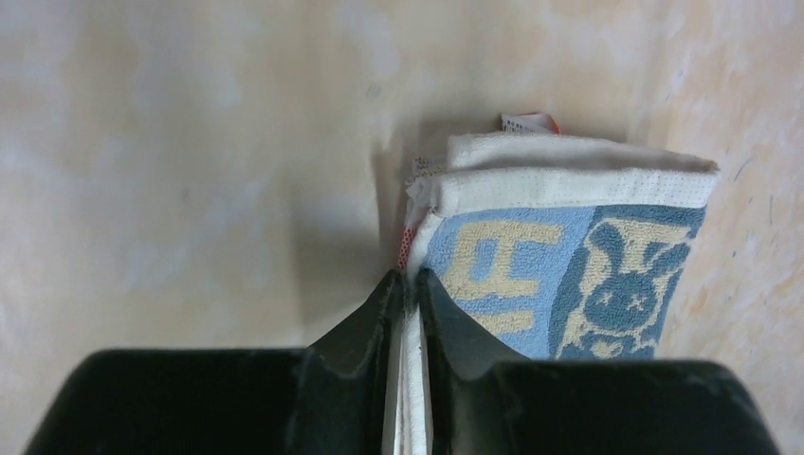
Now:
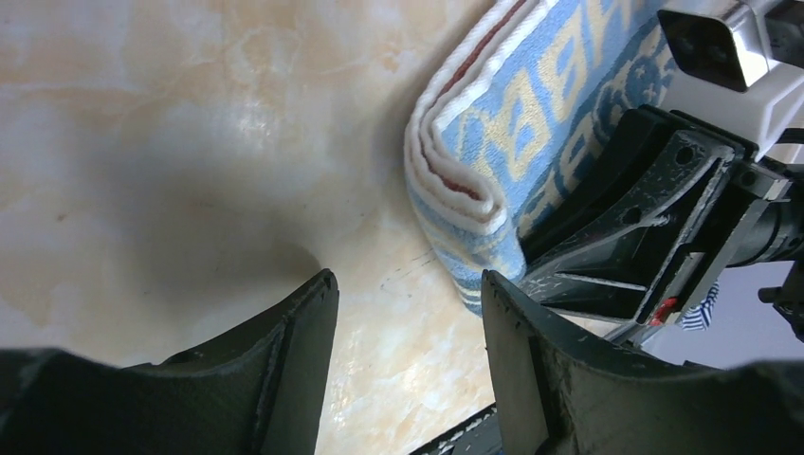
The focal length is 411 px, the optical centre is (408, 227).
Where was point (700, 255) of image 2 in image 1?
out of view
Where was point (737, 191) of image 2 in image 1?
out of view
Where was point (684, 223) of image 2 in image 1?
out of view
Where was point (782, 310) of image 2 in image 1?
out of view
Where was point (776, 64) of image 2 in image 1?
out of view
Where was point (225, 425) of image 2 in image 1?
on the gripper
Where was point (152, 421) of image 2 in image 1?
on the gripper
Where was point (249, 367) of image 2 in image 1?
on the gripper
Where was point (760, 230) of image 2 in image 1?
out of view
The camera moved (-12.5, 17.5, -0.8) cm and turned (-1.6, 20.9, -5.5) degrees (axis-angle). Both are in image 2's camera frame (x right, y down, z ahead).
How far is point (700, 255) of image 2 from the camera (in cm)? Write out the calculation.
In image 1: out of view, so can't triangulate
Depth by eye ≈ 19.1 cm
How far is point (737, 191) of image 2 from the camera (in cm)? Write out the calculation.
In image 1: out of view, so can't triangulate
Depth by eye ≈ 17.7 cm
